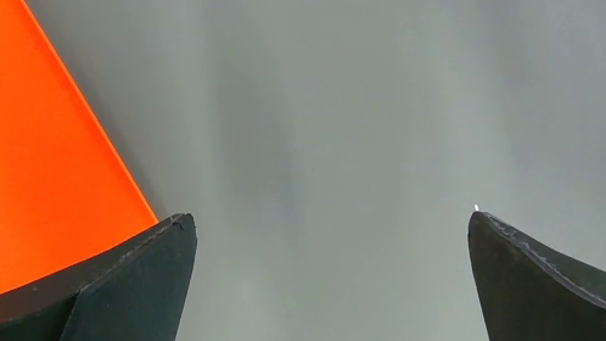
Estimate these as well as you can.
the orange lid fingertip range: 19.4 cm
